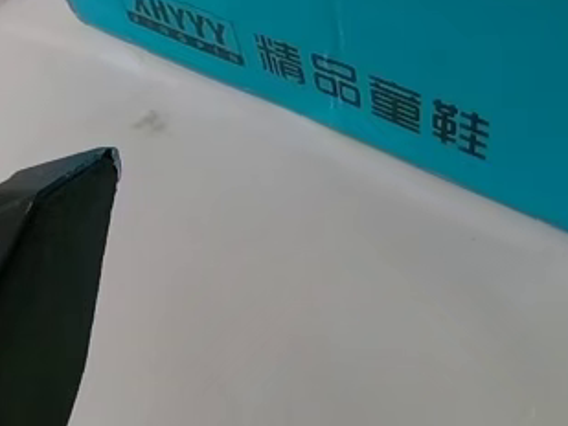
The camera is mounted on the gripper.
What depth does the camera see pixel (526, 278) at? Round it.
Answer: Close to 21 cm.
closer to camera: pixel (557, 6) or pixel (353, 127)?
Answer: I'd say pixel (557, 6).
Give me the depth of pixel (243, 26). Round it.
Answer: That's 23 cm.
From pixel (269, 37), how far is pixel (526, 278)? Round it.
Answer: Around 11 cm.
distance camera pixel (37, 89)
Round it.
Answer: Approximately 28 cm.
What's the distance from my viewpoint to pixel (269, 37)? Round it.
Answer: Pixel (269, 37) sits about 23 cm away.
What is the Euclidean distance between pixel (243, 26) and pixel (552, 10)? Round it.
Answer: That's roughly 11 cm.
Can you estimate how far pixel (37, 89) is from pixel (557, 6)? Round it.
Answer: I get 21 cm.
